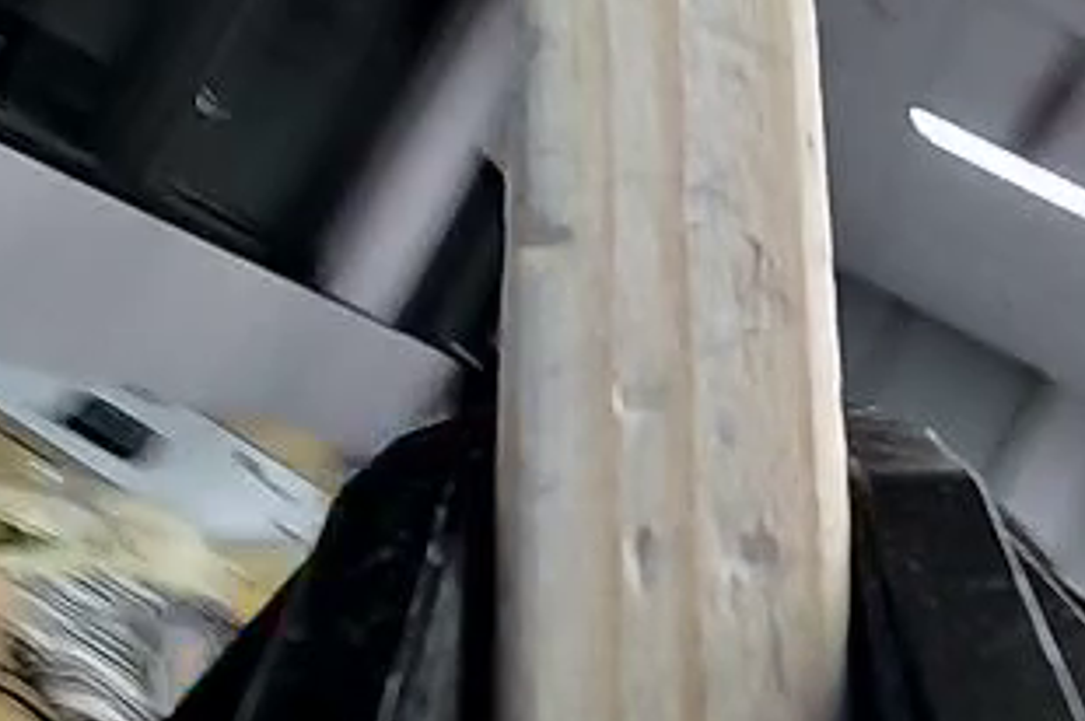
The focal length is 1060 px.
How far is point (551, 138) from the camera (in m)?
0.076
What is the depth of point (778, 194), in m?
0.075
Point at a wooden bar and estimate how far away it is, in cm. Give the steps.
Pixel: (673, 488)
Edges: (505, 357), (834, 357)
Span in pixels = 834 - 505 = 329 px
True span: about 2.2 cm
Depth = focal length * true span / span in pixels = 1060 * 2.2 / 329 = 7.1 cm
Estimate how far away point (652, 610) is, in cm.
6.5
